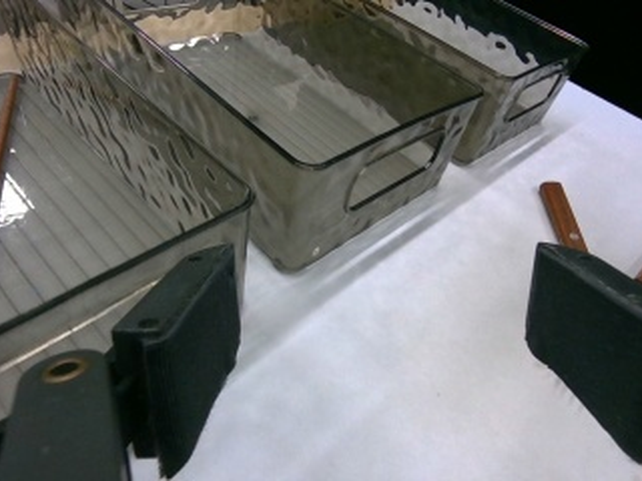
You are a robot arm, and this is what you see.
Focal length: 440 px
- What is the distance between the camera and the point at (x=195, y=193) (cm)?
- Roughly 20.2 cm from the viewpoint.
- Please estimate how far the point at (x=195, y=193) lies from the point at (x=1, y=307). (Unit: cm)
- Best guess: 9.9 cm.
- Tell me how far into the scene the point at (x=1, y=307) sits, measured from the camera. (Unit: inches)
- Approximately 7.9 in.
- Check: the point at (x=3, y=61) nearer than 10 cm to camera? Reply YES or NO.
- NO
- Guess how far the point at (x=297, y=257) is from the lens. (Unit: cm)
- It's 23.2 cm away.
